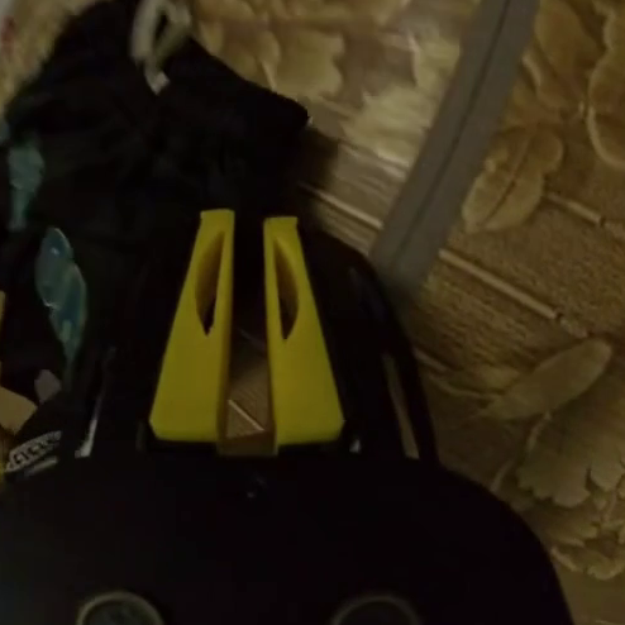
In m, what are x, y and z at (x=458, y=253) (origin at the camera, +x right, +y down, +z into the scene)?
(0.079, -0.028, 0.183)

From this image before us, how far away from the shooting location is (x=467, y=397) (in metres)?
0.19

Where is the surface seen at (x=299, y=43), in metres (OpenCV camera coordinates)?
(-0.004, -0.181, 0.195)

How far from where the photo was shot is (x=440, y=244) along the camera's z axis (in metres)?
0.18

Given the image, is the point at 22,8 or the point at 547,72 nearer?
the point at 547,72

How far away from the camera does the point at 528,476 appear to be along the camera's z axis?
18.3cm

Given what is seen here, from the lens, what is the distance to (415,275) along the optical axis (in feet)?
0.64

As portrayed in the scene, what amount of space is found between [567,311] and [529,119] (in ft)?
0.34

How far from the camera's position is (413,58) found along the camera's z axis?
170mm

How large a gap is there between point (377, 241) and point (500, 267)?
70 mm

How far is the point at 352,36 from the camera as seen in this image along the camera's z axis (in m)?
0.18

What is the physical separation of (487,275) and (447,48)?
5.16 inches

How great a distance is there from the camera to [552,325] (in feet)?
0.55

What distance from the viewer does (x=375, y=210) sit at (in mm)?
197

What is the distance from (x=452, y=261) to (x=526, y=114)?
0.298 feet

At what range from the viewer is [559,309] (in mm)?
166

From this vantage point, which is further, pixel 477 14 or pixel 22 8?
pixel 22 8

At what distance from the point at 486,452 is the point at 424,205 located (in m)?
0.14

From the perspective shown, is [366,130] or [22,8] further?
[22,8]

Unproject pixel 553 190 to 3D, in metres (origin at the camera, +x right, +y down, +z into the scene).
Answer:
(0.129, -0.055, 0.157)
